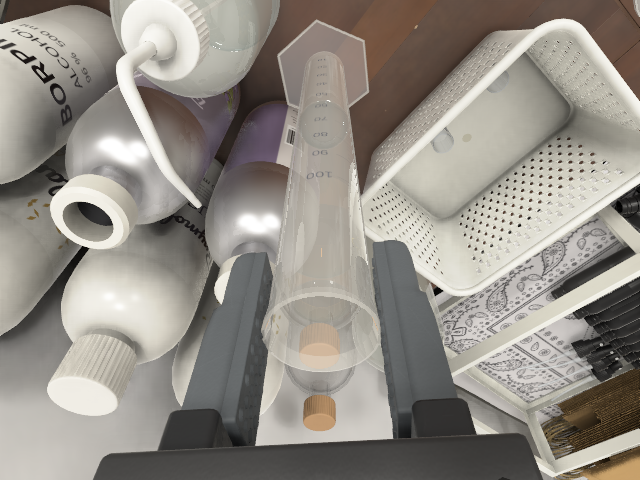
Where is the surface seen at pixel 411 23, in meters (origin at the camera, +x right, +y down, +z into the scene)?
(0.069, -0.163, 0.311)

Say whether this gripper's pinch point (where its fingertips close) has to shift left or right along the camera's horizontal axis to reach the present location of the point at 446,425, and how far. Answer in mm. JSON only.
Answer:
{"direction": "right", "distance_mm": 22}

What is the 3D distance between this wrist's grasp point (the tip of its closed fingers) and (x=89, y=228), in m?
0.127

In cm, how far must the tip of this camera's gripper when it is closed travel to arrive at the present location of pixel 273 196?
10.7

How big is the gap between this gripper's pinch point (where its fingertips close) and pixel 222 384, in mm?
52

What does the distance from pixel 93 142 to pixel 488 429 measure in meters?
0.499

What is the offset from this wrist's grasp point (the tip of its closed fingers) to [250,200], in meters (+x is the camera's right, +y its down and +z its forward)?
(-0.039, -0.030, 0.095)

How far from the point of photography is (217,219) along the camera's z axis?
0.228 meters

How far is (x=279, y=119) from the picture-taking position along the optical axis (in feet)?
1.009

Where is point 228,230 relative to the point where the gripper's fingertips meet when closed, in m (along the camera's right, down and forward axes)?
(-0.050, -0.014, 0.093)

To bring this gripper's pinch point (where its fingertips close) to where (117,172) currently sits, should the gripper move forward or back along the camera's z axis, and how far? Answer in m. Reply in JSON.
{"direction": "forward", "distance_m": 0.064}

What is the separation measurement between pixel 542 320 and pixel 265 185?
0.941 ft

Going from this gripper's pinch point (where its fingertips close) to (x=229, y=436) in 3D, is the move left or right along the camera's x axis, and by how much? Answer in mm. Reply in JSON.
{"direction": "left", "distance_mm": 20}

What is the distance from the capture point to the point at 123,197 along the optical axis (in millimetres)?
184

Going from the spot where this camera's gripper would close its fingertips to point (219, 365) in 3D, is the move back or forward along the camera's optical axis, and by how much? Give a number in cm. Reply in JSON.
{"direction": "back", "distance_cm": 3.8}

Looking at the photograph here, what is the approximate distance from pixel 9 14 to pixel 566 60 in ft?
1.317

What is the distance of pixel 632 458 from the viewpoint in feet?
1.667

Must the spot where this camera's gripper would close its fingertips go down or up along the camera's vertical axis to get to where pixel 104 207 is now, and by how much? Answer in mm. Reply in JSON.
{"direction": "up", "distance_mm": 22}

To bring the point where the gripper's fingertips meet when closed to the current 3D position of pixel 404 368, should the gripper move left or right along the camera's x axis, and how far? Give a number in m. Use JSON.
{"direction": "right", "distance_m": 0.017}

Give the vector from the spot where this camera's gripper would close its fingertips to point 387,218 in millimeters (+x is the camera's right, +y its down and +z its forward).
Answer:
(56, -26, 216)
